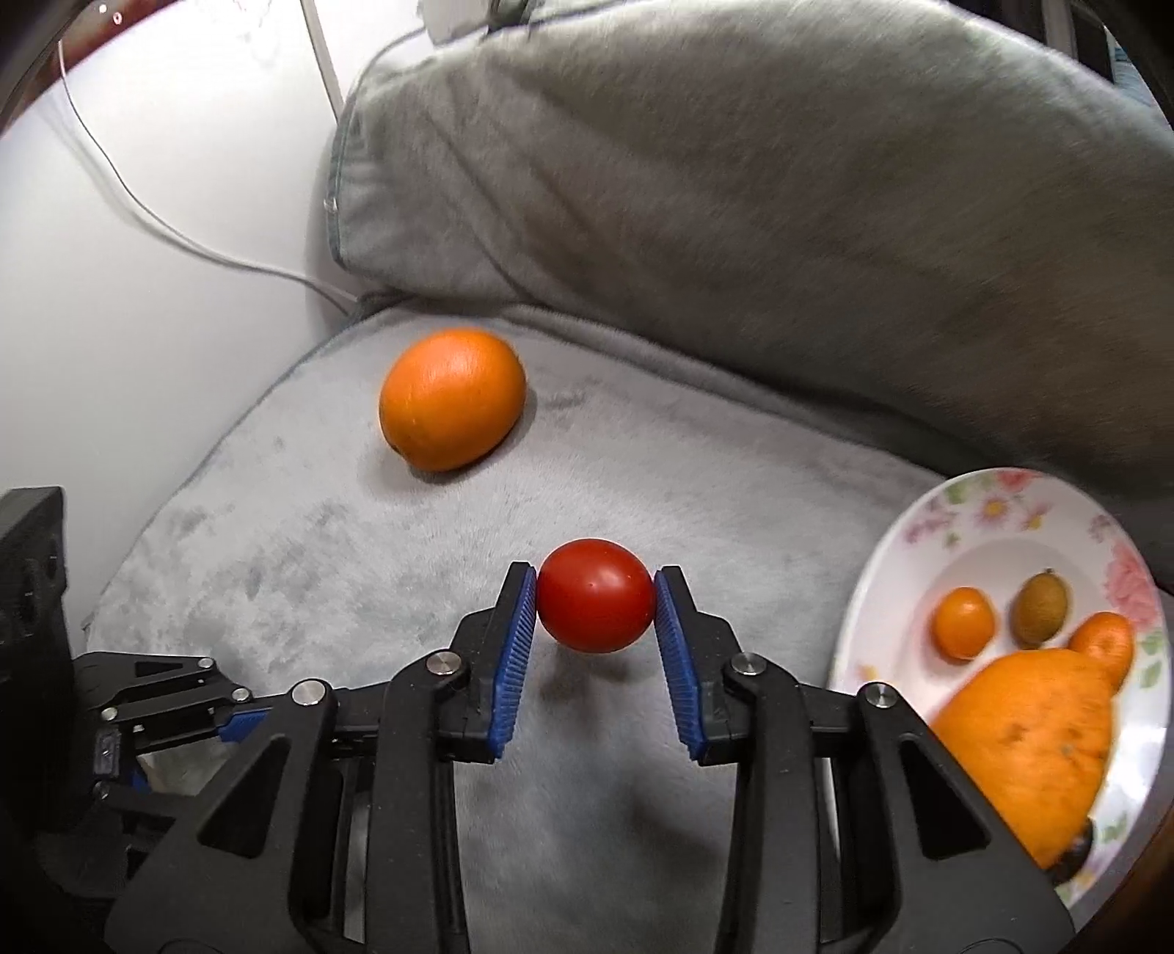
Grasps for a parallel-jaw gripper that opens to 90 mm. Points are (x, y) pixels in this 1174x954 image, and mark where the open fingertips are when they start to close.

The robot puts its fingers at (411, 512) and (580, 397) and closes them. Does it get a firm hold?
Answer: No

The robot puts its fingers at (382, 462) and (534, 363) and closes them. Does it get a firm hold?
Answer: Yes

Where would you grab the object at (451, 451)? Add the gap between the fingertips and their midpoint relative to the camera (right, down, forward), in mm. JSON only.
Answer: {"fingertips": [[379, 455], [533, 363]], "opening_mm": 88, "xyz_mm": [-64, -27, 209]}

